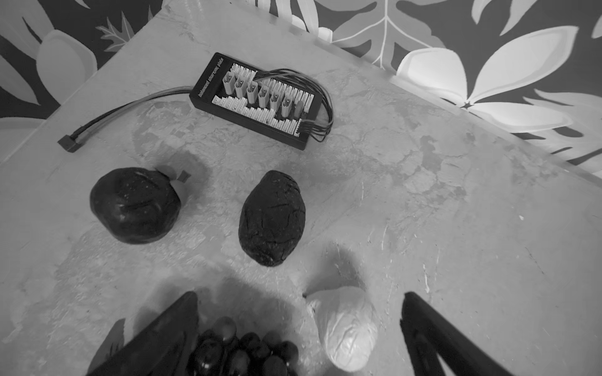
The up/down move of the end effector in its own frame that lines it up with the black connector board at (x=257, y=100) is 2.3 inches up.
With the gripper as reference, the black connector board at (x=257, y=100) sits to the left.
